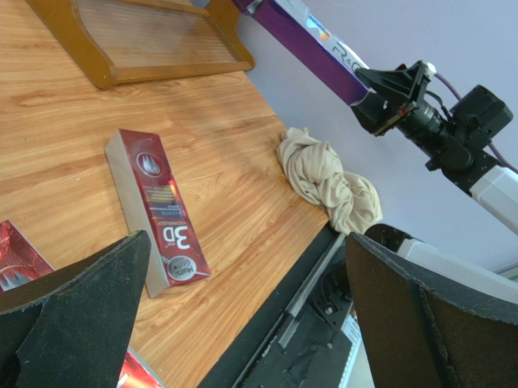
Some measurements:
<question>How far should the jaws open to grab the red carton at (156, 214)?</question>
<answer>6.5 cm</answer>
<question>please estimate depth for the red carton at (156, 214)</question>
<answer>37.7 cm</answer>
